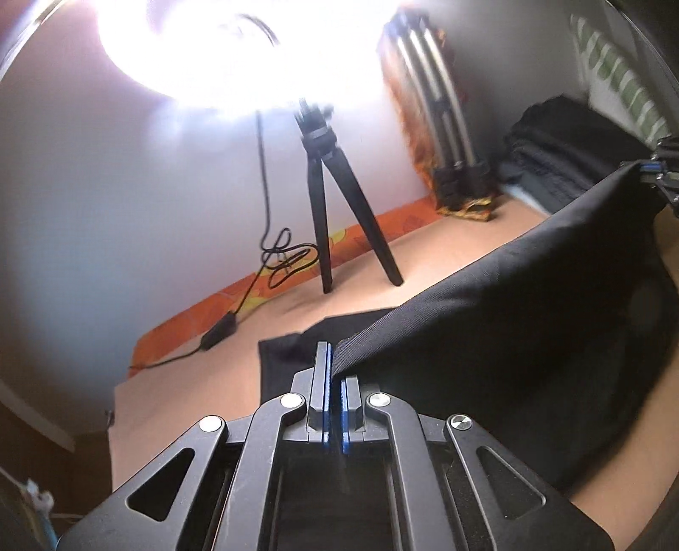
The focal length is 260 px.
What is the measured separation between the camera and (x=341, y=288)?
30.1 cm

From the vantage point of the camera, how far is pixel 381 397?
82mm

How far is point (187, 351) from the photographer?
12.30 inches

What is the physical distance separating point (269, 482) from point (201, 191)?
1.061ft

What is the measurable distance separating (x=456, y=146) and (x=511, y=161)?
0.104 meters

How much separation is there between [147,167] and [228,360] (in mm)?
258

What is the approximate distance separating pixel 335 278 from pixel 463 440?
26.7cm

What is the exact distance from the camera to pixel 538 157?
0.868 feet

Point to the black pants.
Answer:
[500,321]

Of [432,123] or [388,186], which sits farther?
[388,186]

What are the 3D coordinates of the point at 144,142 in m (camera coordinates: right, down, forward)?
(-0.231, -0.165, 0.217)

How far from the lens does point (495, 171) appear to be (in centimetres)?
33.8

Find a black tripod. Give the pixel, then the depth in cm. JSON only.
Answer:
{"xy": [322, 203], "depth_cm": 25.5}

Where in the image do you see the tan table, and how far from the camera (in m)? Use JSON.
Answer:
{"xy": [203, 381], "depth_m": 0.263}

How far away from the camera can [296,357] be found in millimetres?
242

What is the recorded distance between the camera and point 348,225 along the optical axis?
0.375 m

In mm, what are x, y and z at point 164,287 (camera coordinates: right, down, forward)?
(-257, 11, 327)

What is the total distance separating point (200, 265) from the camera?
1.079 ft

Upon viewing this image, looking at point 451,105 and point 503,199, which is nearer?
point 451,105

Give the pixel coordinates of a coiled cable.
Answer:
(284,259)
